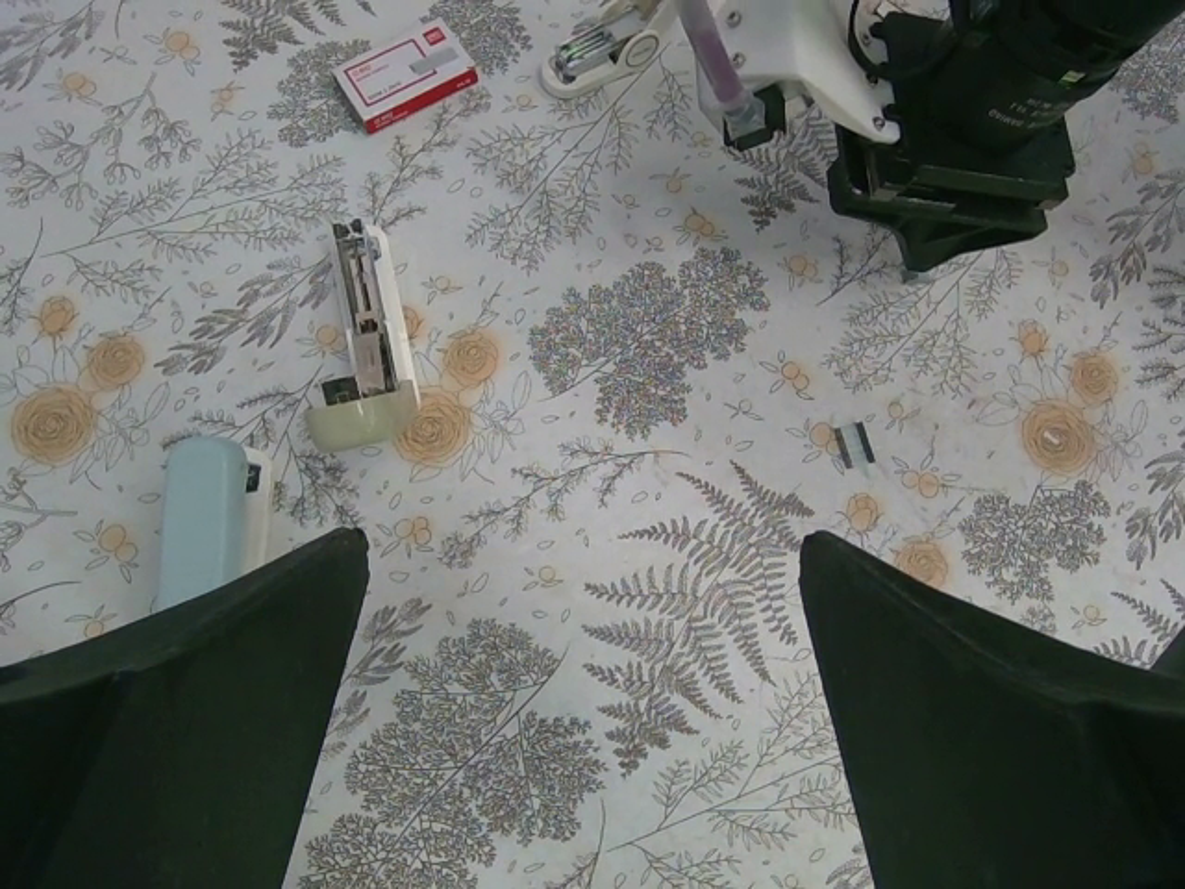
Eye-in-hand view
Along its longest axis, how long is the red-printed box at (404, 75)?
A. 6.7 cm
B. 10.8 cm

A

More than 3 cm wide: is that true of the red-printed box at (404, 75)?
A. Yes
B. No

A

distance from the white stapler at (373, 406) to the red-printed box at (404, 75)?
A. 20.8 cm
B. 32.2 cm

A

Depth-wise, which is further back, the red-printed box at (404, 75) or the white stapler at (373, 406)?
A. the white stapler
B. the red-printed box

B

